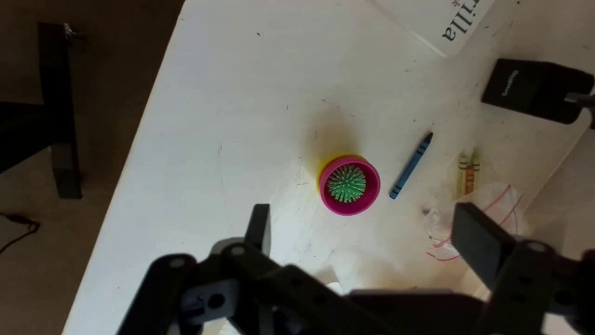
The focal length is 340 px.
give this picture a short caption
spiky ball and crayons on a white table
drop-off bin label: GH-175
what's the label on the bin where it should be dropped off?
the drop-off bin is labelled GH-175.
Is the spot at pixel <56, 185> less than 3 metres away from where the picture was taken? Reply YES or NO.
YES
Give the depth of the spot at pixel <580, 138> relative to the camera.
Looks like 0.413 metres.
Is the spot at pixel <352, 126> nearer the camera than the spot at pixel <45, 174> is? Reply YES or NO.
YES
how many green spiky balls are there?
just one
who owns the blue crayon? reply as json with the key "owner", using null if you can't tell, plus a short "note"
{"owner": null, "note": "can't tell who owns it from the photo"}
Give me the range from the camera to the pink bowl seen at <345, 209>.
Roughly 0.340 metres from the viewpoint.
